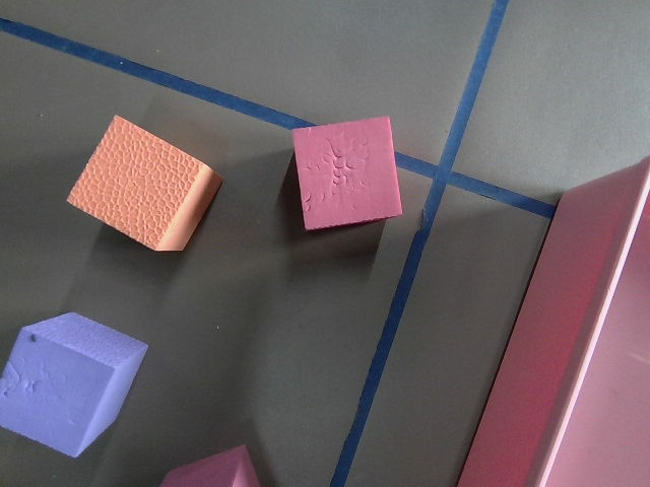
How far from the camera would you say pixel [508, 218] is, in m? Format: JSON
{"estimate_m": 0.345}
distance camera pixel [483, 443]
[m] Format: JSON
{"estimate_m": 0.324}
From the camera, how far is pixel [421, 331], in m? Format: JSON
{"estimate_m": 0.343}
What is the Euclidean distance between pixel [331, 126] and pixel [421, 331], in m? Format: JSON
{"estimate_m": 0.162}
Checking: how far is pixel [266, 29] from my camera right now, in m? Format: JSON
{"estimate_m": 0.340}
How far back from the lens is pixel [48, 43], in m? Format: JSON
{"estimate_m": 0.335}
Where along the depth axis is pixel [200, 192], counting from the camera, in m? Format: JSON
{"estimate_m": 0.302}
